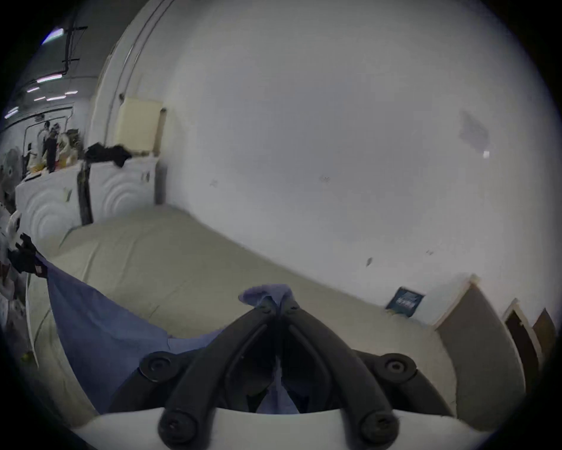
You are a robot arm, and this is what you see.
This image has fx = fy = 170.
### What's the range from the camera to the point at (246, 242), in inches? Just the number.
37.8

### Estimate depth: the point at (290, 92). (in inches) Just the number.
26.2

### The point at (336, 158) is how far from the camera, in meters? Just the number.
0.671

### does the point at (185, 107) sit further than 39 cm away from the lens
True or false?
True

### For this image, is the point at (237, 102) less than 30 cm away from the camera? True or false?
False

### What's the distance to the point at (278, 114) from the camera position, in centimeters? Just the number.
71.9

